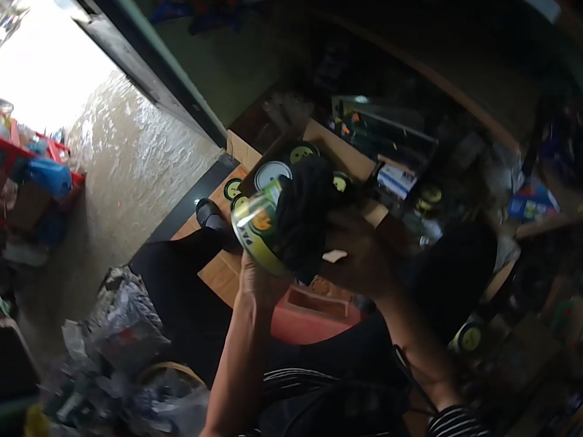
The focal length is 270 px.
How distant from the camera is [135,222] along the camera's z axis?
1.215m

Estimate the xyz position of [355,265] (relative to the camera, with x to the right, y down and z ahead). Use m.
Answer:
(0.067, 0.049, 0.277)

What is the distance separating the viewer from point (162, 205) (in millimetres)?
1207

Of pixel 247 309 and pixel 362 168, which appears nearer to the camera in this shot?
pixel 247 309

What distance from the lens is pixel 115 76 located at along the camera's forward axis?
5.012ft

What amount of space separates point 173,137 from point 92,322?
3.401ft

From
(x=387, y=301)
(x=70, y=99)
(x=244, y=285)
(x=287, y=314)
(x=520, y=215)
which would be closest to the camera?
(x=387, y=301)

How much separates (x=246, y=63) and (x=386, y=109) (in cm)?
47.5

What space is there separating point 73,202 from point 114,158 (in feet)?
1.199

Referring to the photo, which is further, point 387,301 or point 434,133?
point 434,133

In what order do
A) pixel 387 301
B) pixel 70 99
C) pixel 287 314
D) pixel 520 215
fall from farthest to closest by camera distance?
pixel 70 99 → pixel 520 215 → pixel 287 314 → pixel 387 301

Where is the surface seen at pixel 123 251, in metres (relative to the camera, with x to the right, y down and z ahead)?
(-0.847, 0.171, 1.187)

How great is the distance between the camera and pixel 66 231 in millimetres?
1178

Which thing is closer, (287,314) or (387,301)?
(387,301)

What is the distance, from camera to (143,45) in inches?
20.17

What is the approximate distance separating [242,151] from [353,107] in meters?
0.426

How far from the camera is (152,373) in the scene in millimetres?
821

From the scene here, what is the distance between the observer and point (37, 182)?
0.954m

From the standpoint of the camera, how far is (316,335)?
0.584 meters

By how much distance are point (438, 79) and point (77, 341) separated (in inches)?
59.97

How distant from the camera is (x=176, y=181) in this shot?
1.241 m

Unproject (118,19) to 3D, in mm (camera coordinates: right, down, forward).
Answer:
(-406, -478, 422)

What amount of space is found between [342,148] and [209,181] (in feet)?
2.170
